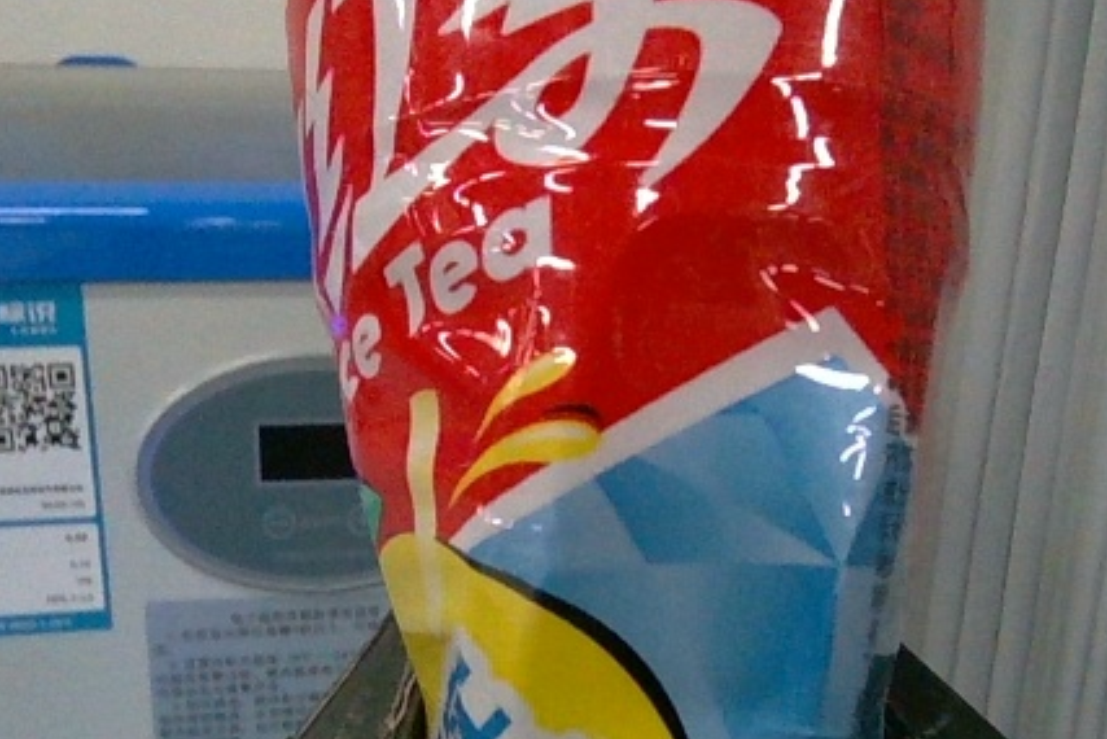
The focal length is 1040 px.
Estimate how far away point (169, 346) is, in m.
0.262
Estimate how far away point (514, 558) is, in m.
0.066
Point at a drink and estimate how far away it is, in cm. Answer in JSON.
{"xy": [639, 408], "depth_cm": 6.6}
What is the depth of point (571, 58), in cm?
7.0
